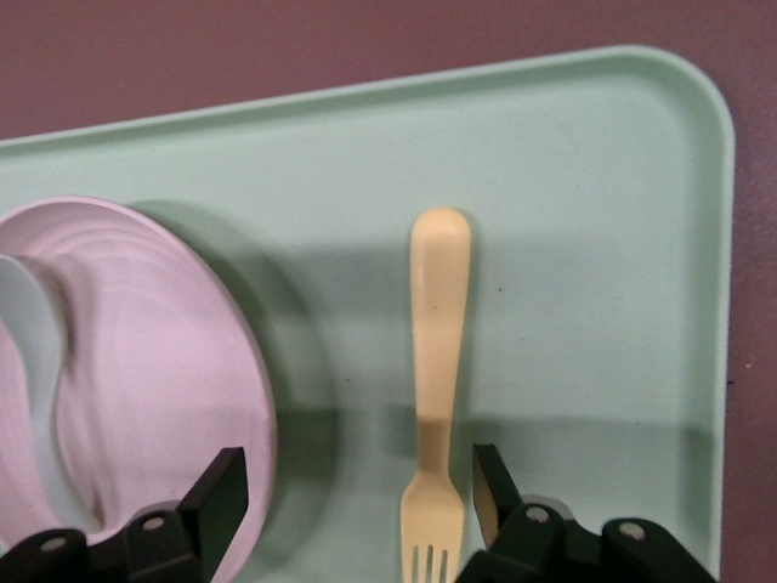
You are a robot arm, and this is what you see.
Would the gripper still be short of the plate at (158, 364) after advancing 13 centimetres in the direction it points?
nope
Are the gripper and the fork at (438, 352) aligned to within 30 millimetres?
nope
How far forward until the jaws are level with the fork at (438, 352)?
Counting only the direction the gripper points, the fork at (438, 352) is ahead of the jaw tips by 1.8 centimetres.
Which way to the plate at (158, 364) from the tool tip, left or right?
Horizontally, the plate at (158, 364) is offset from the gripper to the left.
